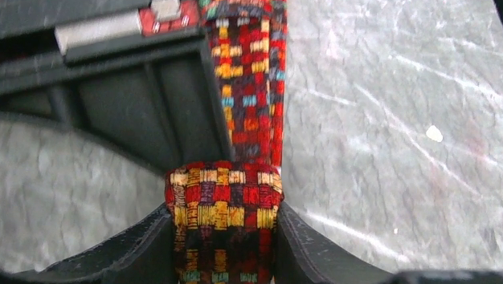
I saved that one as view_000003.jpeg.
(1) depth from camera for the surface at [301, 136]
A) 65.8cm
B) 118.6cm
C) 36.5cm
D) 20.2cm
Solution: D
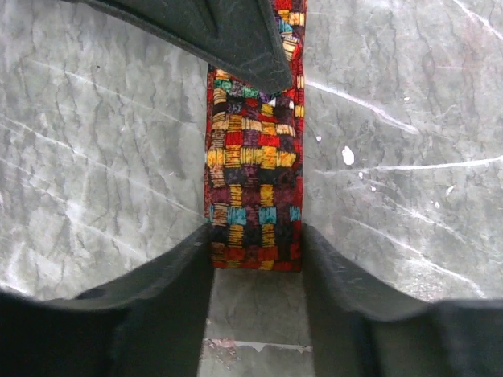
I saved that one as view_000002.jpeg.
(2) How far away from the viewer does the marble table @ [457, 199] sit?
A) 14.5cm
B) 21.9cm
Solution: A
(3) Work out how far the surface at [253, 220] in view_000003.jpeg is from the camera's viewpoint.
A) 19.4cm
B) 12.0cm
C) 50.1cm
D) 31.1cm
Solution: B
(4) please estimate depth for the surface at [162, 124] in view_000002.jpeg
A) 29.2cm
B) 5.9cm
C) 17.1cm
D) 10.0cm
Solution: C
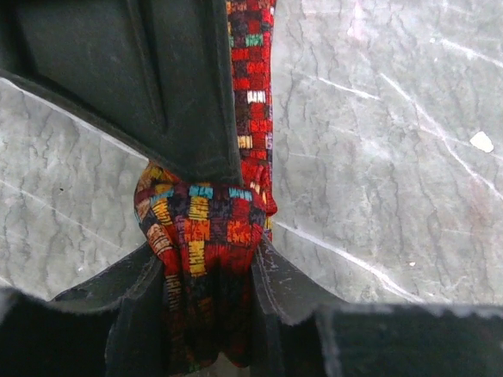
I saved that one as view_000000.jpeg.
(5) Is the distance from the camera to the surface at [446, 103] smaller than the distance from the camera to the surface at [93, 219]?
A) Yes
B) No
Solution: B
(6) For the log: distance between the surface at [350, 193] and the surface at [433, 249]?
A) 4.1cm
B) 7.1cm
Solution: A
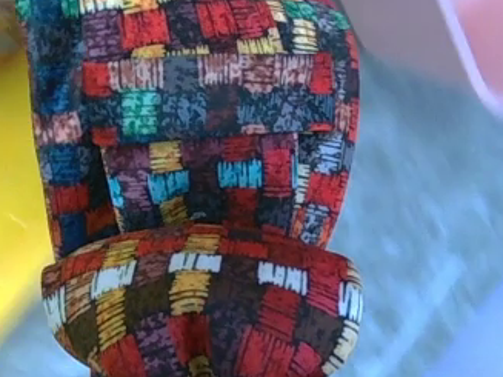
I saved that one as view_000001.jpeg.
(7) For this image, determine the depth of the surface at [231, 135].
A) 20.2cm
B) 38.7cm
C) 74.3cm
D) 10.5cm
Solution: D
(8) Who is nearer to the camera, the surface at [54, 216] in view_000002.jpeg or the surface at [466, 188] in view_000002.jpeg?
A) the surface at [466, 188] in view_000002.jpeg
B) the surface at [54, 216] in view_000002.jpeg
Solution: A
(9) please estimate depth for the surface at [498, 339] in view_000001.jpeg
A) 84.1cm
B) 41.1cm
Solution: B
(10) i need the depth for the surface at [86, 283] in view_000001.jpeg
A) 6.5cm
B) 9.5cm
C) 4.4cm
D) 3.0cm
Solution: B
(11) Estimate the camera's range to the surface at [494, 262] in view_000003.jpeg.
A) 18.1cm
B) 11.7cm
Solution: A
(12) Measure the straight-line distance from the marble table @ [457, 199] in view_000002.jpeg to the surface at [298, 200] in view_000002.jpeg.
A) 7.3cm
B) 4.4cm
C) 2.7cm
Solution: A
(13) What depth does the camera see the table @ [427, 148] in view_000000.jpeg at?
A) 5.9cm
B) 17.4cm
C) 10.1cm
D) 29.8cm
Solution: B
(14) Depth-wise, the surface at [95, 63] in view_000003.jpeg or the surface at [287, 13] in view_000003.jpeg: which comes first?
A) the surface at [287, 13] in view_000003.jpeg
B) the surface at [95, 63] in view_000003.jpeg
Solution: B
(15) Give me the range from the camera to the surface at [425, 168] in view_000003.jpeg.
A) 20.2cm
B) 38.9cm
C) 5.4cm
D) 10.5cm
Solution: A
